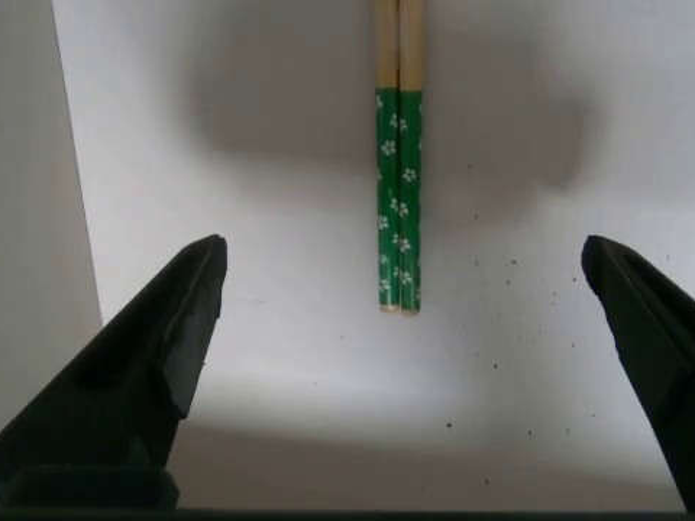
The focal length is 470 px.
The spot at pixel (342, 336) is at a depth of 0.177 m.
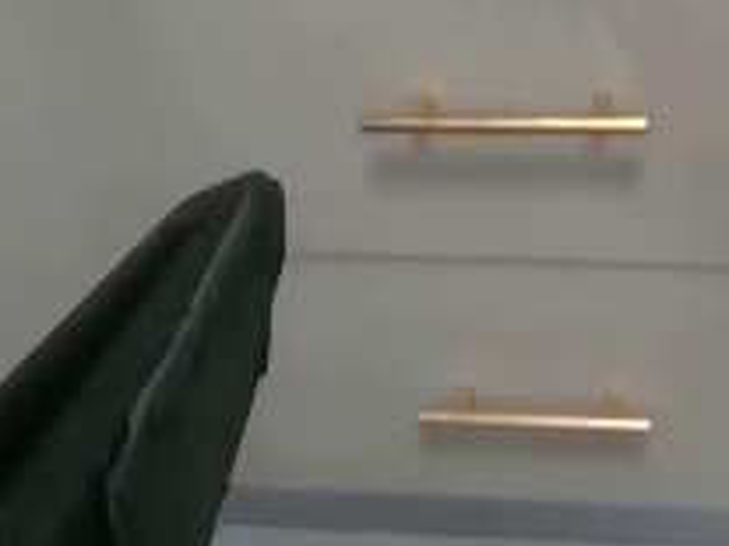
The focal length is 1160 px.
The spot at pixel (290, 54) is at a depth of 0.591 m.
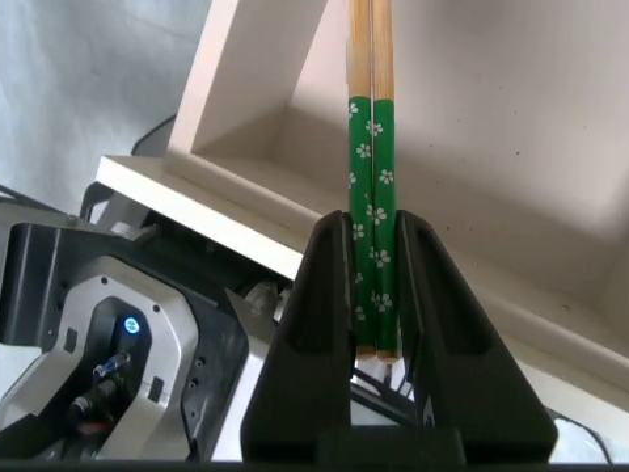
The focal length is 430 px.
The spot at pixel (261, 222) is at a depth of 0.255 m.
